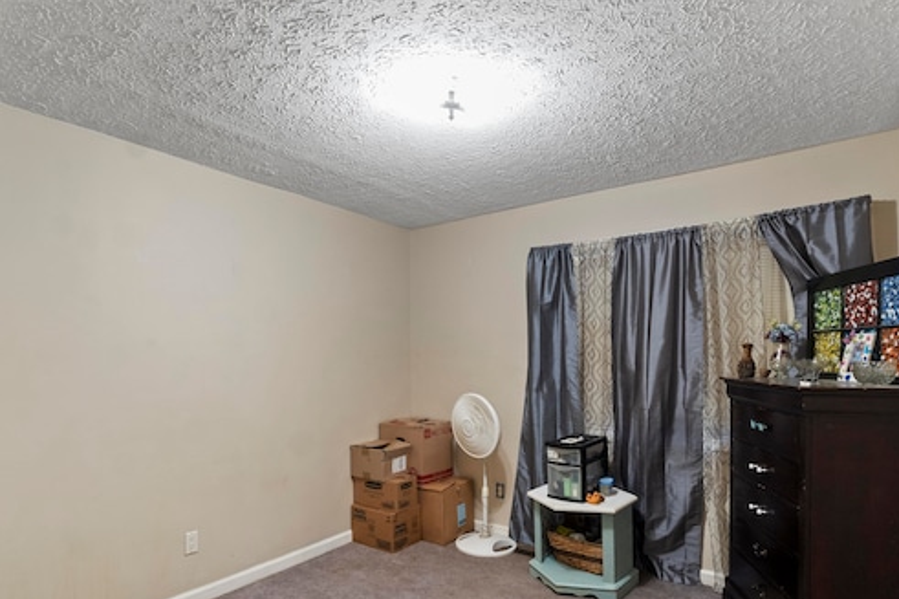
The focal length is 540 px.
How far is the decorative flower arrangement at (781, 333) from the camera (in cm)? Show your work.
Edges: (767, 332), (799, 334)
Physical size ≈ 15.8 cm
Apparent size = √((799 − 767)² + (334 − 332)²) = 32 px
Distance = focal length × physical size ÷ apparent size = 540 × 15.8 ÷ 32 = 266.6 cm
